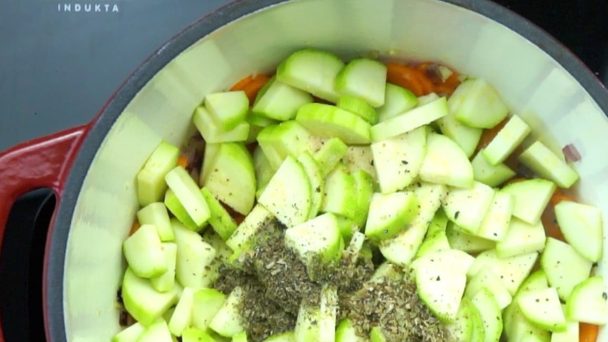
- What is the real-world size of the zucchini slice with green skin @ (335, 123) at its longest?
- approximately 3 centimeters
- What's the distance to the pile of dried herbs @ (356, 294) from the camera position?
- approximately 39 centimeters
